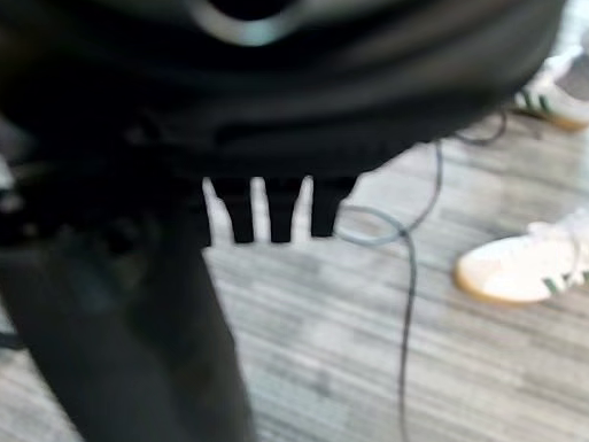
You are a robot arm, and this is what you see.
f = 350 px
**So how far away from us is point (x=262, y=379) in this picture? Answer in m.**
0.504 metres, roughly.

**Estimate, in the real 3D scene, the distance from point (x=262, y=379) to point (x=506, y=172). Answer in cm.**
They're about 57.8 centimetres apart.

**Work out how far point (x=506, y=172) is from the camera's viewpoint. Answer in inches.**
Its depth is about 26.6 inches.

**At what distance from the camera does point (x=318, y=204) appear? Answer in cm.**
10.8 centimetres from the camera.

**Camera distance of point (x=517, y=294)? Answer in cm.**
Looks like 54.7 centimetres.

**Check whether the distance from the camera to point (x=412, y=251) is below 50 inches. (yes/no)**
yes

